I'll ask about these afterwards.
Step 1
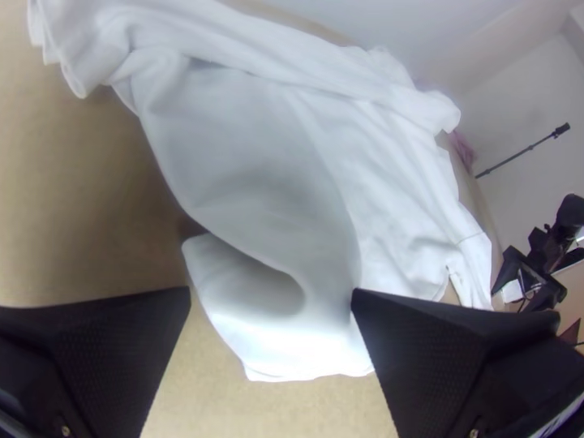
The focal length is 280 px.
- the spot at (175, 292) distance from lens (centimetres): 9.4
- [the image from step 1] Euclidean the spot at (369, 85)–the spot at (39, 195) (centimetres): 35.7
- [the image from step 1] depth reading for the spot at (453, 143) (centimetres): 72.4
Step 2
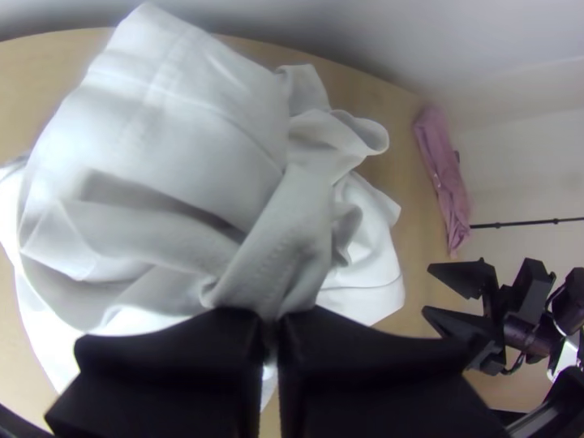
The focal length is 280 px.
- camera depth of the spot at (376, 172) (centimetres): 38.6
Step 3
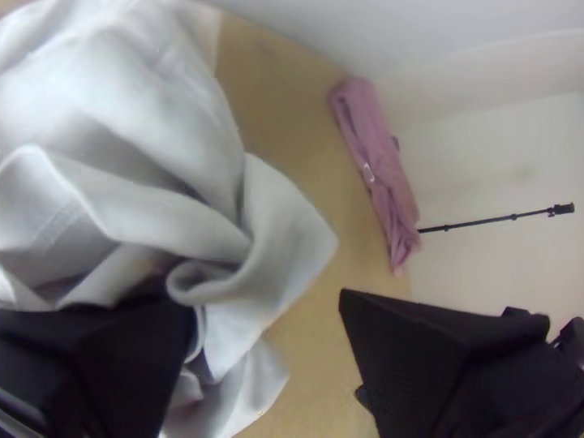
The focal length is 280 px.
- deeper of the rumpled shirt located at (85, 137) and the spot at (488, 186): spot at (488, 186)
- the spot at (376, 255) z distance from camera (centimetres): 40.5
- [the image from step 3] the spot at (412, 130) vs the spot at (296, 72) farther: spot at (412, 130)
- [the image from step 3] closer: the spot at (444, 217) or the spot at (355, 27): spot at (355, 27)
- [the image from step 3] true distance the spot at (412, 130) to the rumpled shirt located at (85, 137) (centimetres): 177.2
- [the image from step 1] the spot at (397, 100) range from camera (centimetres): 36.3
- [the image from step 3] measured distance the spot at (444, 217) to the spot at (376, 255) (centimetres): 136.8
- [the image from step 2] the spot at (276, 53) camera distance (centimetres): 28.8
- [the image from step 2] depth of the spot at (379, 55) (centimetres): 55.1
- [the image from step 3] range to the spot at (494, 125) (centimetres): 125.1
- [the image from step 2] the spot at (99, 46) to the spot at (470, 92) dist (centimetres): 113.2
